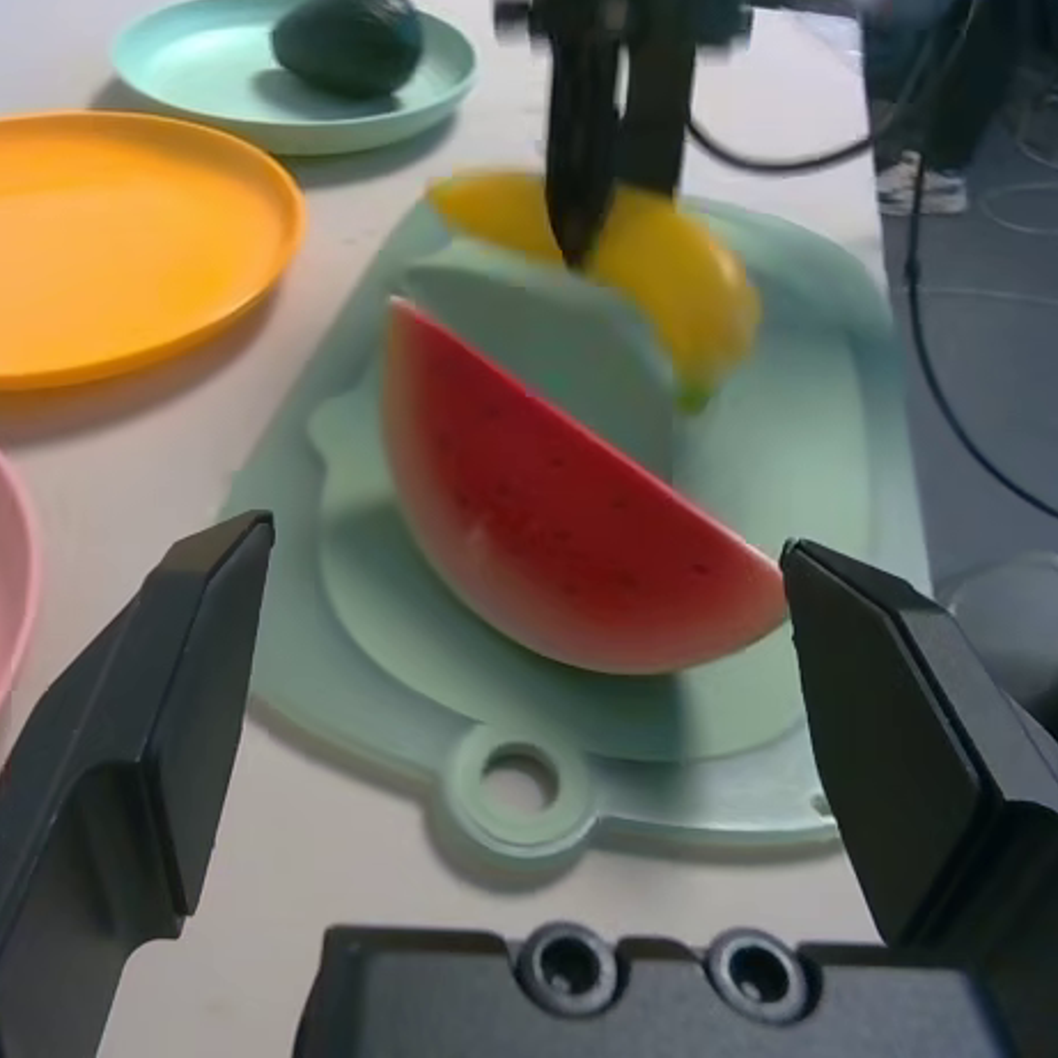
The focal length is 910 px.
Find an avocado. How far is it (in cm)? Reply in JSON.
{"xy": [349, 35], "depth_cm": 47.7}
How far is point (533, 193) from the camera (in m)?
0.338
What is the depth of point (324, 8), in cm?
47.8
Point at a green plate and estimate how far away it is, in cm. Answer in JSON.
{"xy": [187, 53], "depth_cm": 52.3}
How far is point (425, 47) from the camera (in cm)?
54.1
